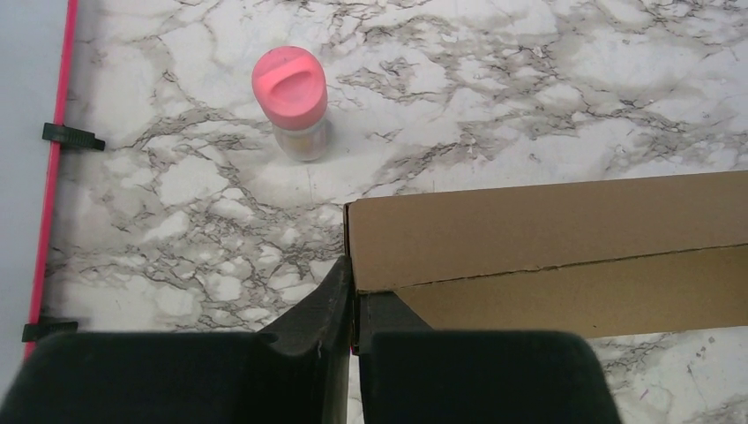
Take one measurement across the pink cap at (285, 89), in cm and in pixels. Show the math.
Actual span ≈ 3.9 cm
Endpoints: (258, 99), (324, 77)
Span in the image = √((324 − 258)² + (99 − 77)²) = 70 px
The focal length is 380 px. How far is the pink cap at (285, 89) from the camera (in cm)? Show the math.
Depth = focal length × actual span ÷ span in the image = 380 × 3.9 ÷ 70 = 21.2 cm
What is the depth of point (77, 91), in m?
0.326
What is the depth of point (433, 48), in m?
0.354
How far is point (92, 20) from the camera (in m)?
0.332
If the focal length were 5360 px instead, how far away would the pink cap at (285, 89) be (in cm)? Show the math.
Depth = focal length × actual span ÷ span in the image = 5360 × 3.9 ÷ 70 = 298.6 cm
